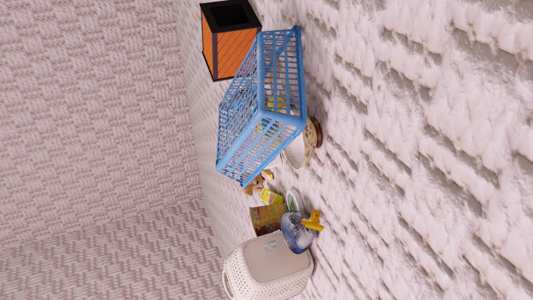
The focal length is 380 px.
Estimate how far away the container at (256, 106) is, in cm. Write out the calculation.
Edge pixels: (300, 27), (220, 173)
Real size: about 38.8 cm
Apparent size = sqrt((300 - 220)^2 + (173 - 27)^2) = 166 px
Depth = focal length * real size / apparent size = 380 * 38.8 / 166 = 88.8 cm
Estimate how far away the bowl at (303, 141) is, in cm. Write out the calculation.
Edge pixels: (319, 124), (289, 163)
Real size: about 11.1 cm
Apparent size = sqrt((319 - 289)^2 + (163 - 124)^2) = 49 px
Depth = focal length * real size / apparent size = 380 * 11.1 / 49 = 86.1 cm
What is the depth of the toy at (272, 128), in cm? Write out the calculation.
Edge pixels: (272, 96), (267, 156)
Real size: about 16.1 cm
Apparent size = sqrt((272 - 267)^2 + (156 - 96)^2) = 60 px
Depth = focal length * real size / apparent size = 380 * 16.1 / 60 = 102.0 cm
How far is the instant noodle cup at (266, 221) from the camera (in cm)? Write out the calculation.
Edge pixels: (250, 215), (287, 210)
Real size: about 11.4 cm
Apparent size = sqrt((287 - 250)^2 + (215 - 210)^2) = 37 px
Depth = focal length * real size / apparent size = 380 * 11.4 / 37 = 117.1 cm
